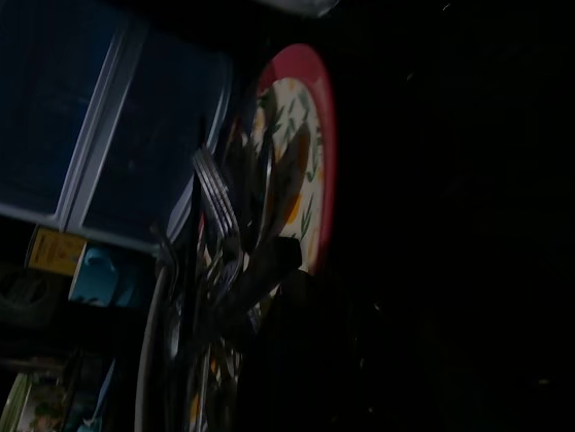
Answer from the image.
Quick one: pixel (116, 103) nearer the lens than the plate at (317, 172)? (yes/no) No
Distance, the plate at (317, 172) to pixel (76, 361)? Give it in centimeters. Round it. 60cm
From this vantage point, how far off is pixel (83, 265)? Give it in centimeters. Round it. 55cm
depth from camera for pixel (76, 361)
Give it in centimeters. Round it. 60cm
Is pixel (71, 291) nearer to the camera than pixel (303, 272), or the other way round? Pixel (303, 272)
